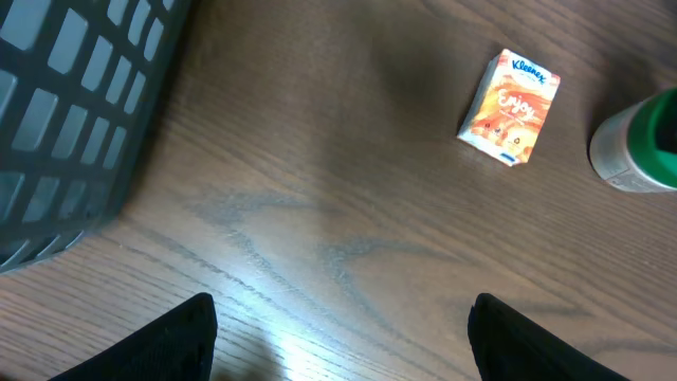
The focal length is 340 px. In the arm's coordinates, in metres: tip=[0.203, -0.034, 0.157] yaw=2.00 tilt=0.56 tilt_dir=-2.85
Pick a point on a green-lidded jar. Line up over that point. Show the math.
Green-lidded jar: at (633, 146)
Going straight down, the gripper lands at: (320, 256)
Offset right in the picture ~ 0.217 m
Offset up in the picture ~ 0.080 m
Picture right, in the arm's axes = (cos(yaw), sin(yaw)) = (cos(2.00), sin(2.00)) = (-0.416, 0.909)
Picture up, in the arm's axes = (-sin(yaw), cos(yaw)) = (-0.909, -0.416)
Move = offset right * picture right + offset up * picture up = 0.217 * (-0.416, 0.909) + 0.080 * (-0.909, -0.416) = (-0.163, 0.164) m
New position = tip + move = (0.203, -0.034) + (-0.163, 0.164) = (0.040, 0.130) m
Distance to move = sqrt((-0.163)**2 + 0.164**2) = 0.231 m
Lined up to begin with (within 0.02 m)? 0.231 >= 0.02, so no
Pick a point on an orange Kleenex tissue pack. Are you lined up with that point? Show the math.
Orange Kleenex tissue pack: at (501, 126)
Going straight down, the gripper lands at: (320, 256)
Offset right in the picture ~ 0.130 m
Offset up in the picture ~ 0.096 m
Picture right, in the arm's axes = (cos(yaw), sin(yaw)) = (cos(2.00), sin(2.00)) = (-0.416, 0.909)
Picture up, in the arm's axes = (-sin(yaw), cos(yaw)) = (-0.909, -0.416)
Move = offset right * picture right + offset up * picture up = 0.130 * (-0.416, 0.909) + 0.096 * (-0.909, -0.416) = (-0.141, 0.078) m
New position = tip + move = (0.203, -0.034) + (-0.141, 0.078) = (0.062, 0.044) m
Distance to move = sqrt((-0.141)**2 + 0.078**2) = 0.161 m
Lined up (within 0.02 m)? 0.161 >= 0.02, so no
